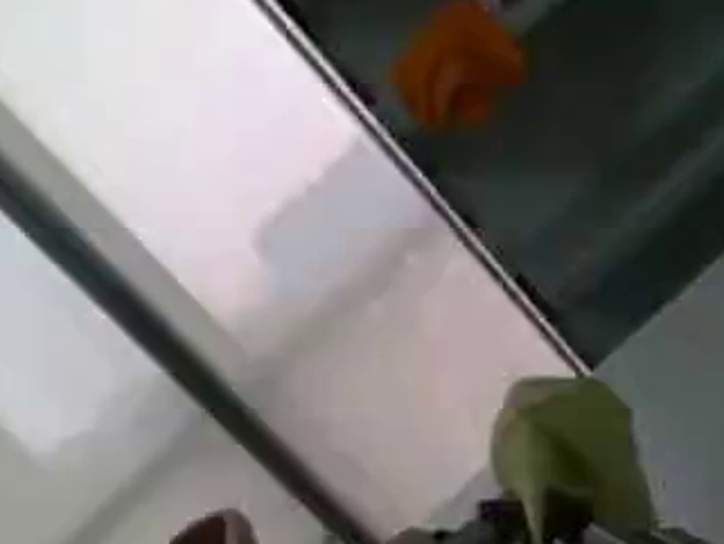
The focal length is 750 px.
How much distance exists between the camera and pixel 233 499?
73.81 inches

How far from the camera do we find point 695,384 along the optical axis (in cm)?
47.4

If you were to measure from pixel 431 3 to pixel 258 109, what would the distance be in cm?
45.2

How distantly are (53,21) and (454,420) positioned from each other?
1.240 metres

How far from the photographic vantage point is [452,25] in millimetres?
1115

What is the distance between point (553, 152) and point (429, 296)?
0.458 meters

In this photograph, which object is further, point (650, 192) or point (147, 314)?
point (147, 314)

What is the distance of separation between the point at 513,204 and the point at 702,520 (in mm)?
1180

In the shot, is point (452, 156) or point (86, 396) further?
point (86, 396)

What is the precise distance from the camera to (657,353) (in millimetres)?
555

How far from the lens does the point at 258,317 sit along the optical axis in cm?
179.4

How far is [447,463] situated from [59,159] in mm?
1121

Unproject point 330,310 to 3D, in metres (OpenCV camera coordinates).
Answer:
(-0.067, 0.091, 1.776)

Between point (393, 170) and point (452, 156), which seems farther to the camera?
point (393, 170)

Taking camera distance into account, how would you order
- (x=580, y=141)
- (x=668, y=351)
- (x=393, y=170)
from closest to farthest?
(x=668, y=351) < (x=580, y=141) < (x=393, y=170)

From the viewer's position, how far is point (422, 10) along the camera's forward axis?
4.980ft

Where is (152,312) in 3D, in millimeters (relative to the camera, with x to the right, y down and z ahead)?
(-473, 97, 1818)

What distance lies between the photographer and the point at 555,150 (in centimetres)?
148.6

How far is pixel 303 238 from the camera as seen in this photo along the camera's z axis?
1.754m

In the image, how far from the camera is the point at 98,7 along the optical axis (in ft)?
5.656

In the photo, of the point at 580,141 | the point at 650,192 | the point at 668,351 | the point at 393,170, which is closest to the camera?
the point at 668,351

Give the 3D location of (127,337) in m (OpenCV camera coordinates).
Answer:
(-0.533, 0.155, 1.830)

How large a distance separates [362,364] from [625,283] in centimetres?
65.7
